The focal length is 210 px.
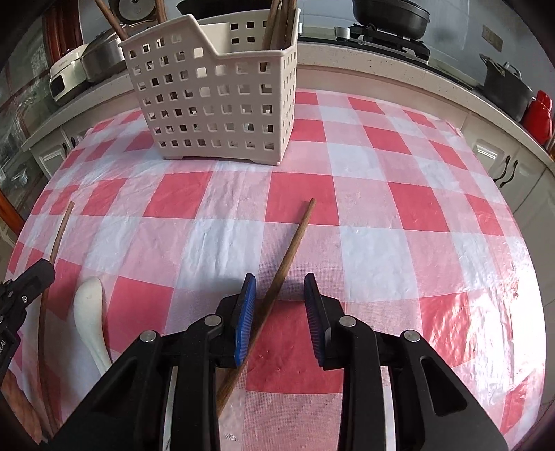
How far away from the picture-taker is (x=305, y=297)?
0.374 feet

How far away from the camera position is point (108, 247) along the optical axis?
146 millimetres

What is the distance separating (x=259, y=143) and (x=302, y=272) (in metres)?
0.116

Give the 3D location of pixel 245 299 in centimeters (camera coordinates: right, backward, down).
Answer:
(-1.6, -9.6, 3.3)

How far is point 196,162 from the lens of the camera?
0.205 meters

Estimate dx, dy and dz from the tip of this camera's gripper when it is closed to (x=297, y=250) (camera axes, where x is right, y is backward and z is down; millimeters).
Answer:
(11, -16, -22)

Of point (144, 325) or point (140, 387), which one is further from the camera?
point (144, 325)

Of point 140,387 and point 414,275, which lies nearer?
point 140,387

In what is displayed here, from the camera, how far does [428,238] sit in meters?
0.148

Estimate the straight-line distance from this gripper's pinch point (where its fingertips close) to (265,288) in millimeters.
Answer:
10

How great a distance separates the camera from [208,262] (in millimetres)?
140

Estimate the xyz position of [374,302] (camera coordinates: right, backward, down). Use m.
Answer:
(0.061, -0.122, 0.047)

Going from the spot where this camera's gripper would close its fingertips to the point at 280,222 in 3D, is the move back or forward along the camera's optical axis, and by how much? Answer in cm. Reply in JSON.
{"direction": "forward", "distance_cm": 2.9}

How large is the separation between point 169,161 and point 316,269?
193mm

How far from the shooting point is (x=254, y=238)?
15.1 cm

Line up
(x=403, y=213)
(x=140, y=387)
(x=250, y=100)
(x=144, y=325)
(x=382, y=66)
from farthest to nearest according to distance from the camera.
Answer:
(x=382, y=66), (x=403, y=213), (x=250, y=100), (x=144, y=325), (x=140, y=387)

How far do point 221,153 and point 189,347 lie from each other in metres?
0.176

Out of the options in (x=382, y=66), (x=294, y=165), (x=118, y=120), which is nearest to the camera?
(x=294, y=165)

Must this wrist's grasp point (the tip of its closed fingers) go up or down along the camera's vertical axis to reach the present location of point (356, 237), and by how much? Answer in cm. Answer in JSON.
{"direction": "up", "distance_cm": 3.0}

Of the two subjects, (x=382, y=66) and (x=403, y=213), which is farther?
(x=382, y=66)

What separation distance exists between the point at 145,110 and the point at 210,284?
0.582 ft

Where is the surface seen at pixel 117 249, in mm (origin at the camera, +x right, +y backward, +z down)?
(-139, -145, 17)

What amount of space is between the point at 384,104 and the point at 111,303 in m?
0.472

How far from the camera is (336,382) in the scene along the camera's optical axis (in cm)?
9.5

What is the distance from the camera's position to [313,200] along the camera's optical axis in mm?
166

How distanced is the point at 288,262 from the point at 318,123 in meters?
0.197

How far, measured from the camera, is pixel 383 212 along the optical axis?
0.538 ft
